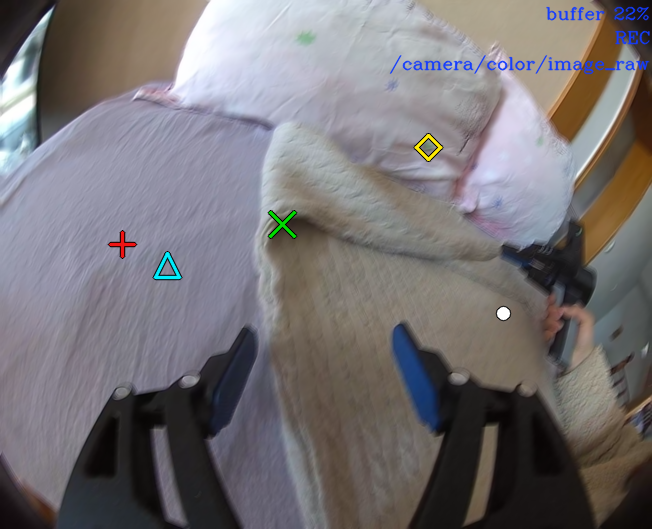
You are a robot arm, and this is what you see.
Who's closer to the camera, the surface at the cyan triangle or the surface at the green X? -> The surface at the cyan triangle, by the look of it.
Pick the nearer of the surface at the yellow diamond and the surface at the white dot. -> The surface at the white dot is closest.
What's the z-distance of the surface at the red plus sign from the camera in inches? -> 4.9 inches or so.
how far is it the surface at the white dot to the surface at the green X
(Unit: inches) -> Around 11.9 inches, point to point.
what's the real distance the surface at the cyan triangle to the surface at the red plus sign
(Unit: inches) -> I get 1.5 inches.
